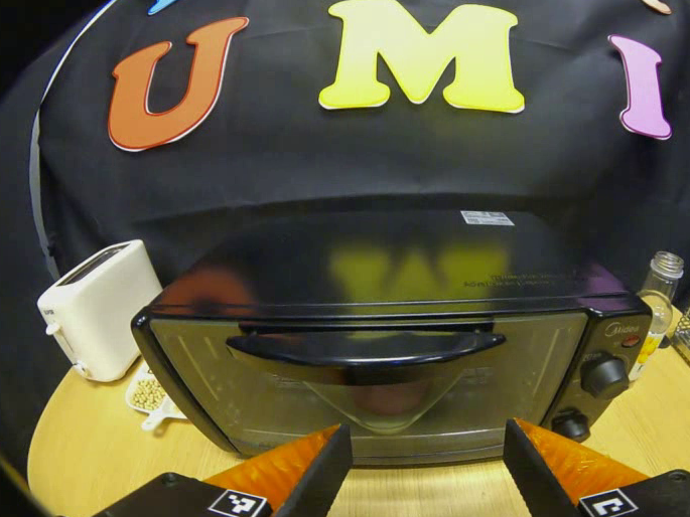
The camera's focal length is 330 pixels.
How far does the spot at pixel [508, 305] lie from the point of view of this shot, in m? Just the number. 0.138
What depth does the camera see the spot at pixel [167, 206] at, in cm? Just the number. 52.7
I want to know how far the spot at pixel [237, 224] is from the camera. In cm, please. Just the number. 53.2
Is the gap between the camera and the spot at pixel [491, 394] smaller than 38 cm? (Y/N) Y
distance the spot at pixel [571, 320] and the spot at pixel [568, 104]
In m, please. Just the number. 0.529
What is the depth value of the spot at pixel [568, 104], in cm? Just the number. 41.1
